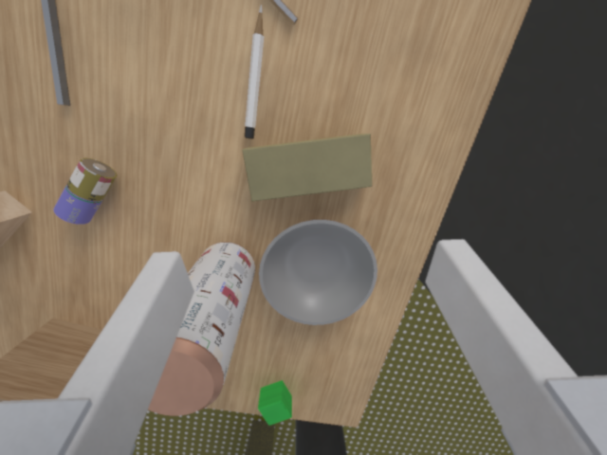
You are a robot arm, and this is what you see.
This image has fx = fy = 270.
Distance of the block located at (308, 167) from the lens?
A. 13.4 centimeters
B. 21.5 centimeters
C. 8.4 centimeters
D. 34.3 centimeters
B. 21.5 centimeters
Tell me the distance between the camera and the can located at (206, 331).
A. 10.7 centimeters
B. 15.0 centimeters
B. 15.0 centimeters
Which sits further from the lens, point (161, 423) or the bowl located at (318, 272)?
A. point (161, 423)
B. the bowl located at (318, 272)
A. point (161, 423)
Compute the depth difference, point (251, 357) minus the battery located at (84, 191).
A. 2.1 centimeters
B. 4.3 centimeters
C. 9.1 centimeters
C. 9.1 centimeters
camera to the pencil located at (254, 78) distance pls
A. 32.2 centimeters
B. 13.5 centimeters
C. 49.8 centimeters
D. 20.9 centimeters
D. 20.9 centimeters
